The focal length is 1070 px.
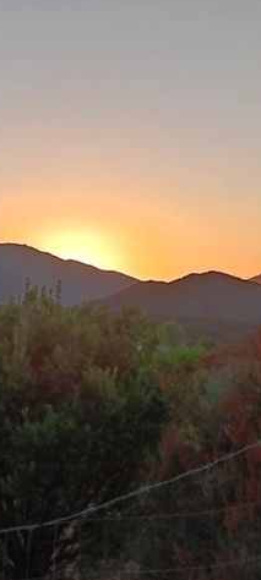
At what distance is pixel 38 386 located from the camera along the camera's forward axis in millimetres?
7916

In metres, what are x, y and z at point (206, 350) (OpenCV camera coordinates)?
(0.74, 0.60, 10.45)

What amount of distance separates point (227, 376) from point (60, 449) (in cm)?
145

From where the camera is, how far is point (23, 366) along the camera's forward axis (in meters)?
7.87

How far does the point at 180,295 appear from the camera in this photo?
4182cm

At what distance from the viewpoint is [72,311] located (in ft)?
28.8

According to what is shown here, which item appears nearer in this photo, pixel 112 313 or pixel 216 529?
pixel 216 529

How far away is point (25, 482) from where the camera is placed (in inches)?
298

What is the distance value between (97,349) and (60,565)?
1664mm

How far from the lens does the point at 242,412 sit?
6443 millimetres

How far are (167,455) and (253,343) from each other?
93 centimetres

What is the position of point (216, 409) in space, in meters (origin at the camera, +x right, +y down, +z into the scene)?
(0.53, 0.75, 6.66)

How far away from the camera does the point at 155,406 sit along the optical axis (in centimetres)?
812

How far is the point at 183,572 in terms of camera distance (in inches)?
232

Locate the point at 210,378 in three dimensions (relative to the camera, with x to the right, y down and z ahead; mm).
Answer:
(535, 602, 7207)

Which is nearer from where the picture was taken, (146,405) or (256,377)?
(256,377)

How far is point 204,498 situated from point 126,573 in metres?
0.61

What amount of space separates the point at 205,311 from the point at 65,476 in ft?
125

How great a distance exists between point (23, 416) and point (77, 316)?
4.30ft

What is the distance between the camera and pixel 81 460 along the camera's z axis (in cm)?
770

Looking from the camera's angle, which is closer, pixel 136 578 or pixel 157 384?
pixel 136 578
